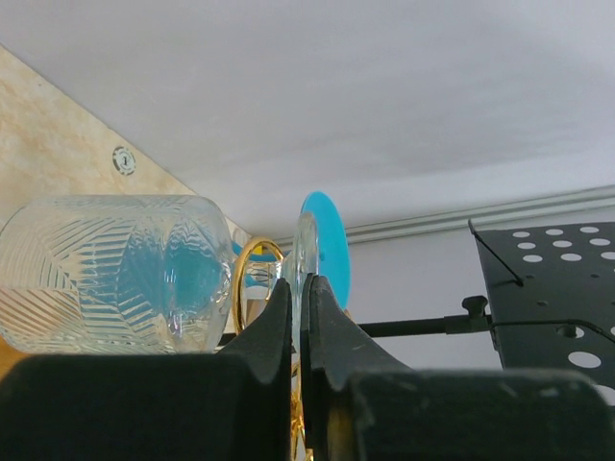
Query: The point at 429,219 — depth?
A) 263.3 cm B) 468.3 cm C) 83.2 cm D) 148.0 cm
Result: C
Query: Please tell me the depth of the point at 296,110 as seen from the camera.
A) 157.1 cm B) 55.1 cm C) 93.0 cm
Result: B
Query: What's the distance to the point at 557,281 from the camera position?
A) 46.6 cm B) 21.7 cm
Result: A
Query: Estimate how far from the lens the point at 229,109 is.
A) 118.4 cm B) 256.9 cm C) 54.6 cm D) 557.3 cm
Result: C
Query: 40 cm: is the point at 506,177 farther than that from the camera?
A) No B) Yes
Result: B
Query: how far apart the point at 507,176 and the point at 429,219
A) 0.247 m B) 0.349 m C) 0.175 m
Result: C
